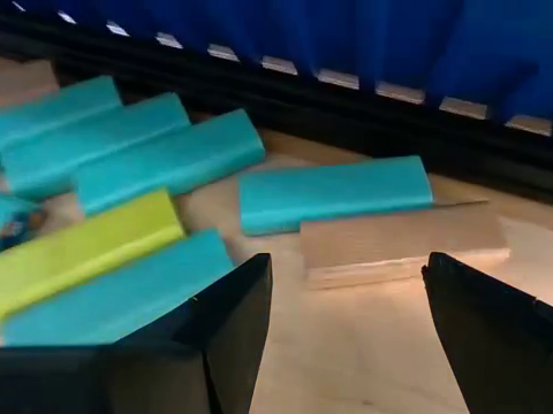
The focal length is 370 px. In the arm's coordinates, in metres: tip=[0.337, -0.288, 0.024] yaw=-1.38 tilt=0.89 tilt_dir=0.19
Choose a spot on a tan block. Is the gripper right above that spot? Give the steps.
Tan block: at (402, 250)
Going straight down, the gripper lands at: (346, 298)
Error right in the picture ~ 0.019 m
Error up in the picture ~ 0.014 m
Picture right, in the arm's axes = (cos(yaw), sin(yaw)) = (cos(-1.38), sin(-1.38)) = (0.190, -0.982)
Picture up, in the arm's axes = (-sin(yaw), cos(yaw)) = (0.982, 0.190)
Move = error right * picture right + error up * picture up = 0.019 * (0.190, -0.982) + 0.014 * (0.982, 0.190) = (0.017, -0.016) m
New position = tip + move = (0.337, -0.288) + (0.017, -0.016) = (0.354, -0.304) m
Distance to move = sqrt(0.017**2 + (-0.016)**2) = 0.023 m
Lined up (within 0.02 m)? 0.023 >= 0.02, so no
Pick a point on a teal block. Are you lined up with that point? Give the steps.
Teal block: at (333, 193)
Going straight down, the gripper lands at: (346, 298)
Error right in the picture ~ -0.005 m
Error up in the picture ~ 0.038 m
Picture right, in the arm's axes = (cos(yaw), sin(yaw)) = (cos(-1.38), sin(-1.38)) = (0.190, -0.982)
Picture up, in the arm's axes = (-sin(yaw), cos(yaw)) = (0.982, 0.190)
Move = error right * picture right + error up * picture up = -0.005 * (0.190, -0.982) + 0.038 * (0.982, 0.190) = (0.036, 0.012) m
New position = tip + move = (0.337, -0.288) + (0.036, 0.012) = (0.373, -0.276) m
Distance to move = sqrt(0.036**2 + 0.012**2) = 0.038 m
Lined up (within 0.02 m)? 0.038 >= 0.02, so no
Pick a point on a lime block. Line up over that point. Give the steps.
Lime block: at (70, 259)
Going straight down, the gripper lands at: (346, 298)
Error right in the picture ~ -0.097 m
Error up in the picture ~ 0.010 m
Picture right, in the arm's axes = (cos(yaw), sin(yaw)) = (cos(-1.38), sin(-1.38)) = (0.190, -0.982)
Picture up, in the arm's axes = (-sin(yaw), cos(yaw)) = (0.982, 0.190)
Move = error right * picture right + error up * picture up = -0.097 * (0.190, -0.982) + 0.010 * (0.982, 0.190) = (-0.009, 0.097) m
New position = tip + move = (0.337, -0.288) + (-0.009, 0.097) = (0.328, -0.191) m
Distance to move = sqrt((-0.009)**2 + 0.097**2) = 0.097 m
Lined up before moving (within 0.02 m)? 0.097 >= 0.02, so no
